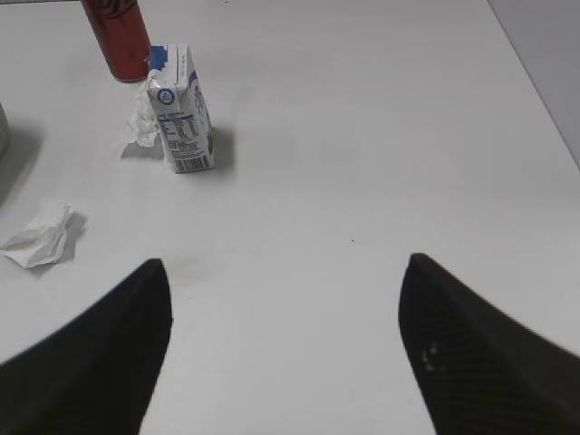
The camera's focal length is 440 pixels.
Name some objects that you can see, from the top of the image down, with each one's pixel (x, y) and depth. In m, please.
1. red can: [119, 27]; 0.477 m
2. white blue carton: [177, 101]; 0.371 m
3. crumpled white tissue: [142, 124]; 0.452 m
4. crumpled white tissue: [43, 240]; 0.370 m

